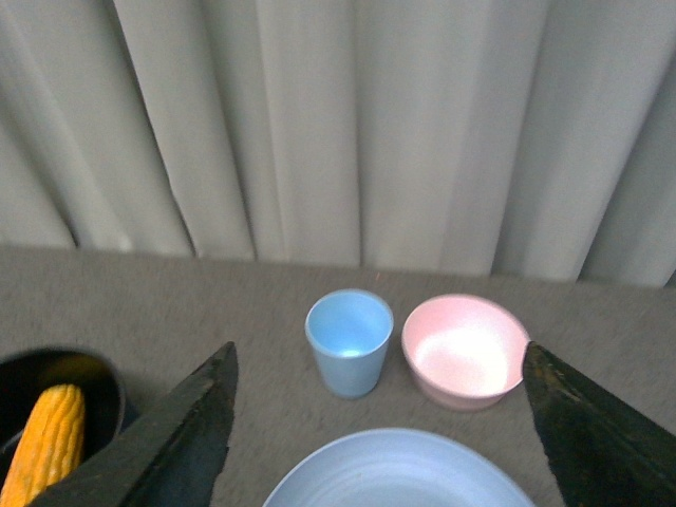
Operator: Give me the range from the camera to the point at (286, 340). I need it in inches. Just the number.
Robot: 18.4
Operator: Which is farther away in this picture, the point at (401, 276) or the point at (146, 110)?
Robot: point at (401, 276)
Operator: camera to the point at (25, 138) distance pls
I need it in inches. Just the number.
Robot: 20.5
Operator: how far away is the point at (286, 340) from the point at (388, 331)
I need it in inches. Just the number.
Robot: 5.7
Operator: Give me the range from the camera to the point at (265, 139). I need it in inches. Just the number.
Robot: 18.0
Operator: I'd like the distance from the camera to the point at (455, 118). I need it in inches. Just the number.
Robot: 15.7
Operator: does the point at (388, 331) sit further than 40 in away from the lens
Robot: No
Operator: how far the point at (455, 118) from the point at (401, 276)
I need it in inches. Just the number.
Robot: 8.3
